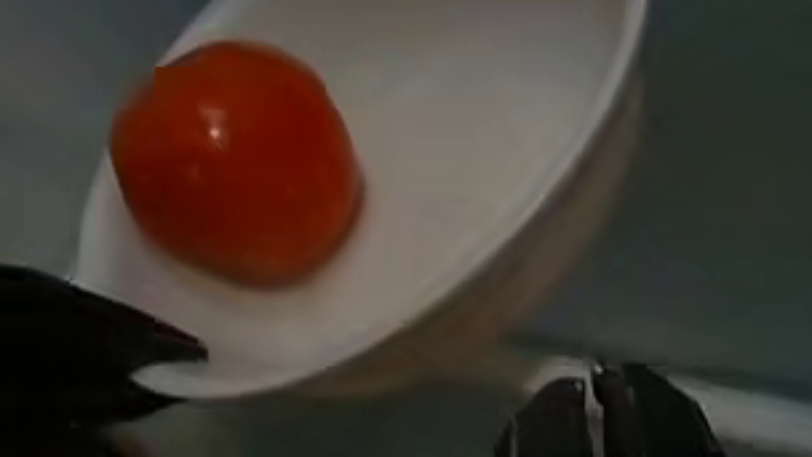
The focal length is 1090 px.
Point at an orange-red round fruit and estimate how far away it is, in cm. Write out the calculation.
Location: (233, 150)
Edge pixels: (185, 58), (290, 280)
Size in the image = √((290 − 185)² + (280 − 58)²) = 246 px
True size ≈ 5.7 cm
Distance = focal length × true size ÷ size in the image = 1090 × 5.7 ÷ 246 = 25.3 cm
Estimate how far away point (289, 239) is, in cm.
25.5
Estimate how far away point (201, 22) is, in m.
0.309
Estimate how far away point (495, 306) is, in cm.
20.4
